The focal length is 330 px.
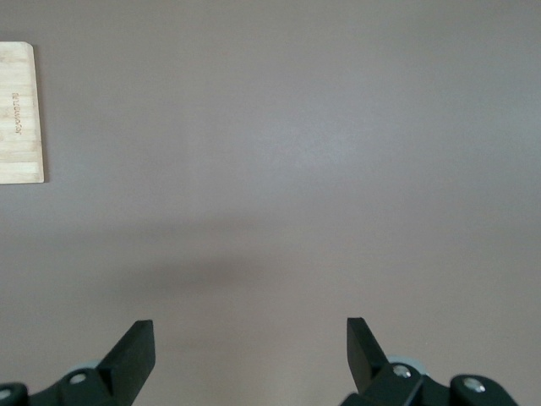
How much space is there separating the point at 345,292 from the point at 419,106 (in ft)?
1.203

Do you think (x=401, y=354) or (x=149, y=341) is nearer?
(x=149, y=341)

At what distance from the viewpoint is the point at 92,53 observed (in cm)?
56.6

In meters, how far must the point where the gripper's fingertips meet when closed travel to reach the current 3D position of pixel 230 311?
0.474

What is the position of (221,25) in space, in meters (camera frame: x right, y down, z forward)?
(-0.090, -0.312, 0.568)

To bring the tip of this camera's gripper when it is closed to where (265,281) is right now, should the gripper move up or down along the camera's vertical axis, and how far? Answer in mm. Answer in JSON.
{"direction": "down", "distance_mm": 83}

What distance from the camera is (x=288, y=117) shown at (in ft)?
1.919

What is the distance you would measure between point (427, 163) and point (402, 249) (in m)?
0.164

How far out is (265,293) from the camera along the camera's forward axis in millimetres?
611

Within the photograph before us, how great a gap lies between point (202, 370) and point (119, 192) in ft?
1.210

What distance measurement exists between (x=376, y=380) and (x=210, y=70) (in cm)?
57.1

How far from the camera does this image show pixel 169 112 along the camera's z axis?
578mm

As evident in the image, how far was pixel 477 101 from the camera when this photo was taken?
1.941ft

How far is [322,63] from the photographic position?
1.898 feet

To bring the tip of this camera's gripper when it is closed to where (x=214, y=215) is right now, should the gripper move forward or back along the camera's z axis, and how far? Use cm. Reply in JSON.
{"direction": "forward", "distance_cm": 43.2}

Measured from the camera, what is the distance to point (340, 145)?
0.592 meters

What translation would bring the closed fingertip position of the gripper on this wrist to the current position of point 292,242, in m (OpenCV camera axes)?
(0.046, 0.010, 0.440)

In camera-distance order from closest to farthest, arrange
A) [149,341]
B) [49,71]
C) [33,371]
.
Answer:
[149,341], [49,71], [33,371]

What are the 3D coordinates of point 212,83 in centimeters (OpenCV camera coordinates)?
(-10.6, -21.4, 57.6)

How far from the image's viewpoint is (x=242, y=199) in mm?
595

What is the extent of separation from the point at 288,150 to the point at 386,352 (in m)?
0.429

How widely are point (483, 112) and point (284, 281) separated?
478mm

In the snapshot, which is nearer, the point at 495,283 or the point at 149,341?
the point at 149,341

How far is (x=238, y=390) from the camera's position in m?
0.625

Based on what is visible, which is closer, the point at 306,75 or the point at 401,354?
the point at 306,75

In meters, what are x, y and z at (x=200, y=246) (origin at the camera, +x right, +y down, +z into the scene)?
(-0.132, 0.077, 0.600)

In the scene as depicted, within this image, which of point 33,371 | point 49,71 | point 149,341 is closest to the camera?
point 149,341
